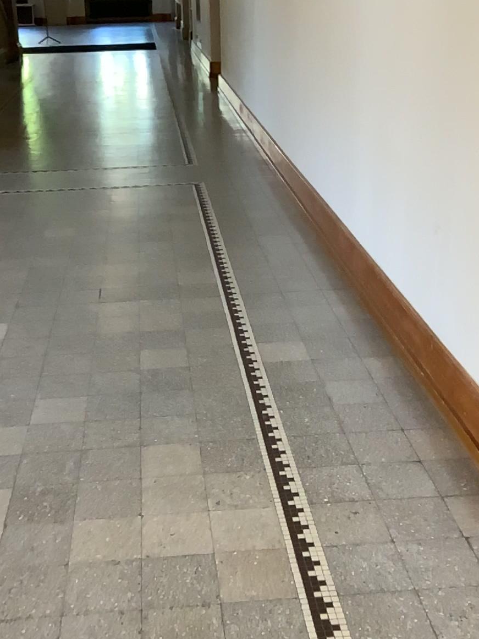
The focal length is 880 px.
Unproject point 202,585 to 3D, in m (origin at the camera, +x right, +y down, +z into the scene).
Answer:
(-0.10, 0.69, 2.33)

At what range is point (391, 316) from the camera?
3.74 meters

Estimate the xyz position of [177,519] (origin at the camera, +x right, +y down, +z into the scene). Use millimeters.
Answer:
(-183, 585, 2610)

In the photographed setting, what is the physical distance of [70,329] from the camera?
3950 mm

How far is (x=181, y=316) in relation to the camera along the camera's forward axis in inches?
161

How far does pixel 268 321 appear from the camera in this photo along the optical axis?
4.04 metres

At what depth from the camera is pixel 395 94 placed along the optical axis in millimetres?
3620

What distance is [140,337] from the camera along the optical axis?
12.7 feet

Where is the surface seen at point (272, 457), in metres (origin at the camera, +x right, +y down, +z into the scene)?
(0.11, 0.45, 2.93)

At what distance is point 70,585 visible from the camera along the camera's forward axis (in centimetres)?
233

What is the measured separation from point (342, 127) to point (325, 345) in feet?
4.43

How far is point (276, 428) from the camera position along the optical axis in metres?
3.11

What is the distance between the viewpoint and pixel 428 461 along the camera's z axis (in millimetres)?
2900
